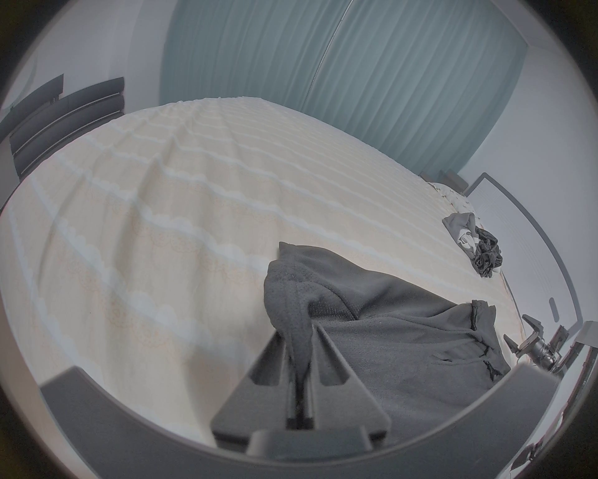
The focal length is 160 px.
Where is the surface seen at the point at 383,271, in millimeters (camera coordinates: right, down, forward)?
(119, 44, 204)

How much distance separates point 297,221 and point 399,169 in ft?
3.314

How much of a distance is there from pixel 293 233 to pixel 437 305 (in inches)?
9.02

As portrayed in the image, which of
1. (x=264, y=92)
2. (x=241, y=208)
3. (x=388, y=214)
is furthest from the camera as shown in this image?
(x=264, y=92)

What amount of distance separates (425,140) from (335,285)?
1772 mm

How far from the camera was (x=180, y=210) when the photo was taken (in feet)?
0.457

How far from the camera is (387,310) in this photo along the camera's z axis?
0.490 ft

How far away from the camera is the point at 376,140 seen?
1.218m

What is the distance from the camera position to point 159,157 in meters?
0.168

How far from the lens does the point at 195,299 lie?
0.102m

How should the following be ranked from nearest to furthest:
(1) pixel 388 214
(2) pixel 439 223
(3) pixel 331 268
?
1. (3) pixel 331 268
2. (1) pixel 388 214
3. (2) pixel 439 223

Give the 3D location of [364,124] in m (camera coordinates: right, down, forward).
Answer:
(0.574, -0.979, 1.148)

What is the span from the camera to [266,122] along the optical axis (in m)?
0.468

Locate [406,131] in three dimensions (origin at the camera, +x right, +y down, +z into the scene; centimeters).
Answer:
(96.1, -95.0, 109.7)

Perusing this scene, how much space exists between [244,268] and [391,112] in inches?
64.21

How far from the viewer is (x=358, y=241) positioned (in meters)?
0.224

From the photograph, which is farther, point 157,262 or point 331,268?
point 331,268

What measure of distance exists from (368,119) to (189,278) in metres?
1.597

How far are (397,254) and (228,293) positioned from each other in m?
0.253

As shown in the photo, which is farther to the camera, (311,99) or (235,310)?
(311,99)

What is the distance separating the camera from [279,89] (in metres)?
1.037

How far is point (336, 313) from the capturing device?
12.5cm

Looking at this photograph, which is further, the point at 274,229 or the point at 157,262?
the point at 274,229
